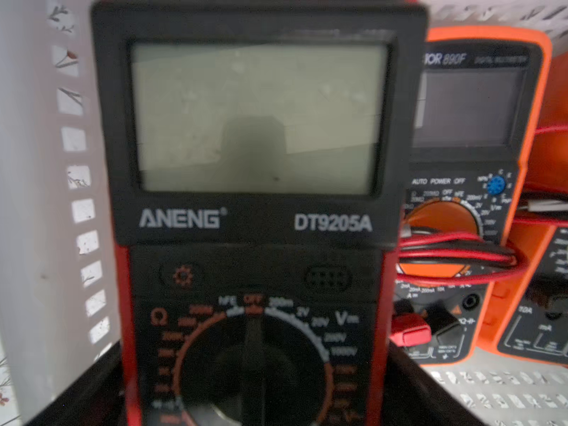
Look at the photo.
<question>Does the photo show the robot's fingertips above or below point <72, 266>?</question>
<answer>Below.</answer>
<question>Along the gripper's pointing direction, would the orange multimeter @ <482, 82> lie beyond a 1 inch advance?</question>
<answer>Yes.</answer>
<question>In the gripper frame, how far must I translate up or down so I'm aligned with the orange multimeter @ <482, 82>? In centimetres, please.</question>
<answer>8.9 centimetres up.</answer>
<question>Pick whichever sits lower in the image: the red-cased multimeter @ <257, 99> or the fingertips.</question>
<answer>The fingertips.</answer>
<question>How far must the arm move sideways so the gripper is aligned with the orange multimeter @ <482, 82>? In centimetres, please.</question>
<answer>10.5 centimetres right.</answer>
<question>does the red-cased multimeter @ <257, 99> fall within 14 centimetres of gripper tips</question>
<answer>Yes.</answer>
